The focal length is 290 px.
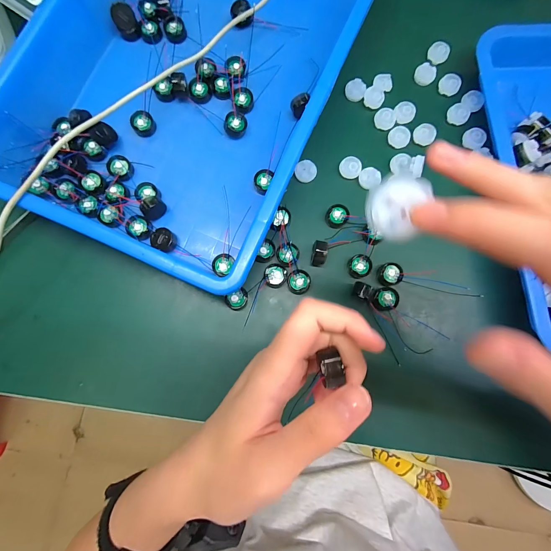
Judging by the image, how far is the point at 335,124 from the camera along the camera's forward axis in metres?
0.308

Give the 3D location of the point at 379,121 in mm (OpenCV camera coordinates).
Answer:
(107, -159, 302)

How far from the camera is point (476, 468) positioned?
1.116m

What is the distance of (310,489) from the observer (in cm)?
34.0

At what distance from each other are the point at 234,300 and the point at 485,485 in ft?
4.533

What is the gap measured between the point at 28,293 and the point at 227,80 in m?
0.277

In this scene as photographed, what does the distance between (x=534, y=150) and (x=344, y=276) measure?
0.693ft

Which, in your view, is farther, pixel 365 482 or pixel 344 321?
pixel 365 482

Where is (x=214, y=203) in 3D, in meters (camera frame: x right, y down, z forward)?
(-0.058, -0.069, 0.282)

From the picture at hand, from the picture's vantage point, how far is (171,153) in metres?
0.289

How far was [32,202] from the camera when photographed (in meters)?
0.217

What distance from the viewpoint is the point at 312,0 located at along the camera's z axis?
30.3cm

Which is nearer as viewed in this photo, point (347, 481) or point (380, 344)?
point (380, 344)

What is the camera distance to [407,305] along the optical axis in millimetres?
268

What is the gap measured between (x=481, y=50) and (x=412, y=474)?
487 millimetres

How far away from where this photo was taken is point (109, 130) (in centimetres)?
27.5

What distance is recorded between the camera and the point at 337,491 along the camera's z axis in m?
0.350

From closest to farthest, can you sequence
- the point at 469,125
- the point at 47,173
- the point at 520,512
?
the point at 47,173 < the point at 469,125 < the point at 520,512

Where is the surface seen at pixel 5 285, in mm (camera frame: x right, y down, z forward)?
(-246, 9, 267)

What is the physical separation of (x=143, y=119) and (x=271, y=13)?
172mm

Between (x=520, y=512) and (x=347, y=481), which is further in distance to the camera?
(x=520, y=512)

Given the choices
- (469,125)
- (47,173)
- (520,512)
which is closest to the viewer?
(47,173)

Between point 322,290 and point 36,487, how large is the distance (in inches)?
46.60
